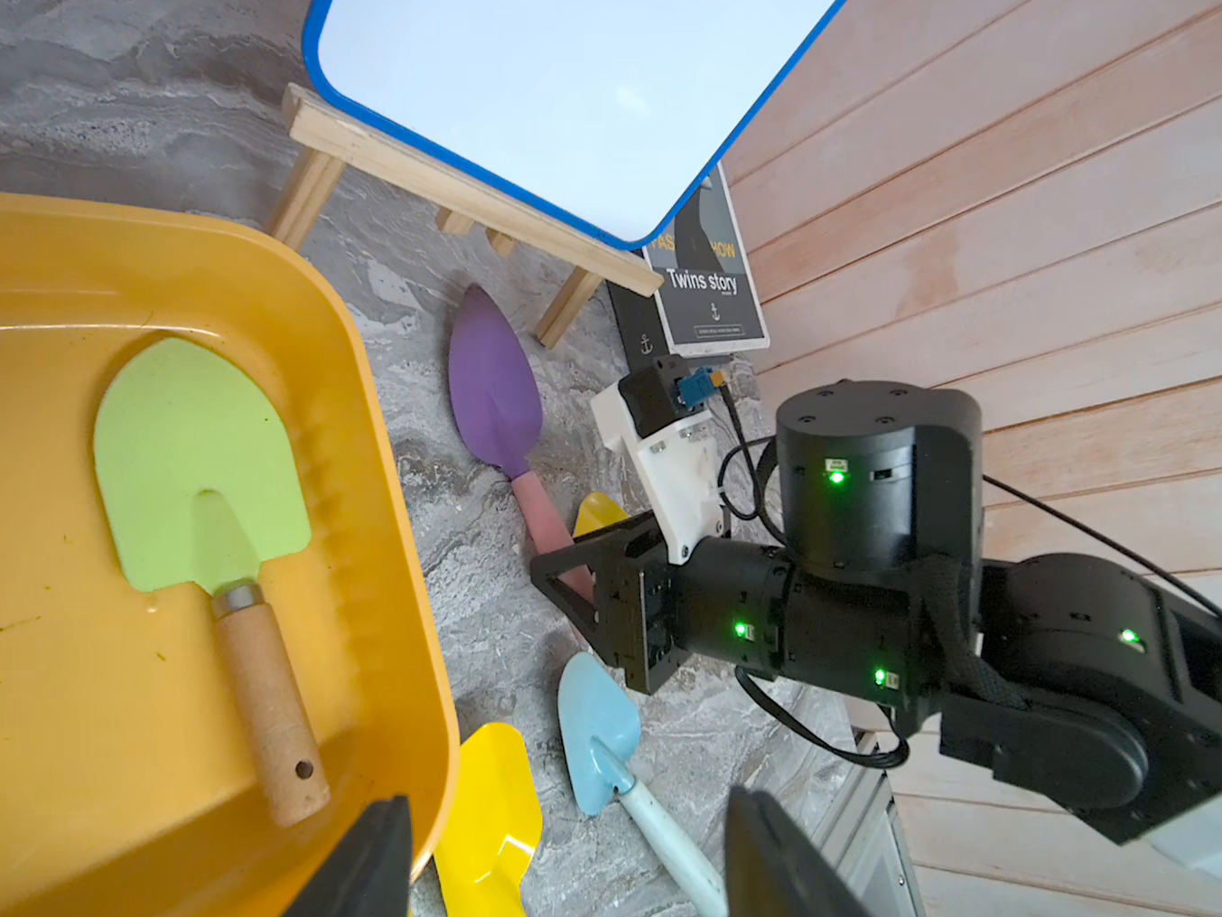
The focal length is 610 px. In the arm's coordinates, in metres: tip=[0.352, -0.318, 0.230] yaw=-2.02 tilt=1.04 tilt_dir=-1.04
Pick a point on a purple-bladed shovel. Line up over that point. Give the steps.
Purple-bladed shovel: pixel (497, 402)
Spot straight below the gripper: (203, 744)
Error right in the image ≈ 0.130 m
Error up in the image ≈ 0.177 m
Image right, in the arm's axes = (cos(yaw), sin(yaw)) = (cos(-2.02), sin(-2.02)) = (-0.434, -0.901)
Image up, in the arm's axes = (-sin(yaw), cos(yaw)) = (0.901, -0.434)
Move = error right × image right + error up × image up = 0.130 × (-0.434, -0.901) + 0.177 × (0.901, -0.434) = (0.103, -0.194) m
Goal = tip + move = (0.352, -0.318) + (0.103, -0.194) = (0.455, -0.512) m
Length of the move = √(0.103² + (-0.194)²) = 0.220 m
Already lined up (within 0.02 m)? 0.220 ≥ 0.02, so no
